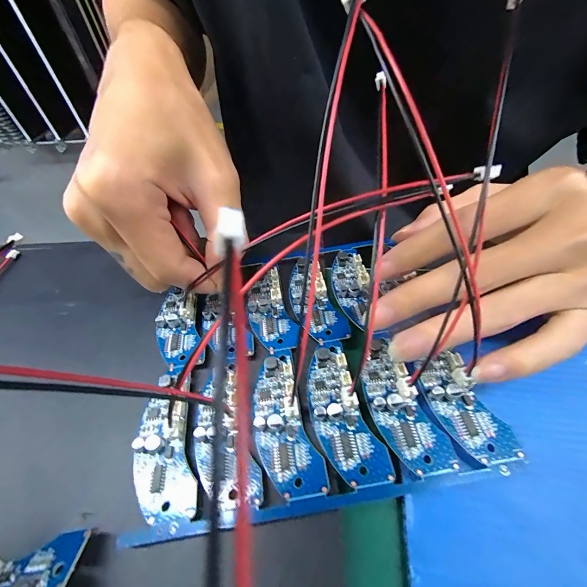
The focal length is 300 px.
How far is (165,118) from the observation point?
130 mm

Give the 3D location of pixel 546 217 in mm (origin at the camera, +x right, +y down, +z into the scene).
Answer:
(106, -32, 124)

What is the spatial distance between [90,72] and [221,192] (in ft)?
5.788

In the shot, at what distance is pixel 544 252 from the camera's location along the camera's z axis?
12.4 centimetres

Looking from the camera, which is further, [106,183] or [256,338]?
[256,338]

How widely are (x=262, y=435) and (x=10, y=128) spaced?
241.9 cm

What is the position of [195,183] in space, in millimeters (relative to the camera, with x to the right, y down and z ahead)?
(-46, -51, 138)

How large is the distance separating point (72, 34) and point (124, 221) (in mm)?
1758

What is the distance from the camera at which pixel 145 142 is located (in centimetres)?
12.2

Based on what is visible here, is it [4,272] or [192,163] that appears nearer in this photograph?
[192,163]

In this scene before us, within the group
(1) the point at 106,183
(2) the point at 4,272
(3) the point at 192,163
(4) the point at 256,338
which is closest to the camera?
(1) the point at 106,183

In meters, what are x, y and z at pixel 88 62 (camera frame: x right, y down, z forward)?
(-0.902, -1.013, 1.304)

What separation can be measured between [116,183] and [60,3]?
1.778m

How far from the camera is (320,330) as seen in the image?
0.159m

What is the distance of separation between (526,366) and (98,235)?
188 millimetres

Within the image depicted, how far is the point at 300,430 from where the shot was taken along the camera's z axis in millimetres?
129

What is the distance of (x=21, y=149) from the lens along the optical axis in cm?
181.6

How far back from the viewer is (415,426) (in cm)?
12.6

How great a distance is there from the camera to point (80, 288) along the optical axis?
21.6 cm

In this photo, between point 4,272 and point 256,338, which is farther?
point 4,272

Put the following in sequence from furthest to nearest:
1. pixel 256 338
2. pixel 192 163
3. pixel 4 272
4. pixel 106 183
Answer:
pixel 4 272 → pixel 256 338 → pixel 192 163 → pixel 106 183

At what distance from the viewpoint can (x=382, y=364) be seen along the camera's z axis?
14.3cm

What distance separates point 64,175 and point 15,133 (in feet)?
1.365
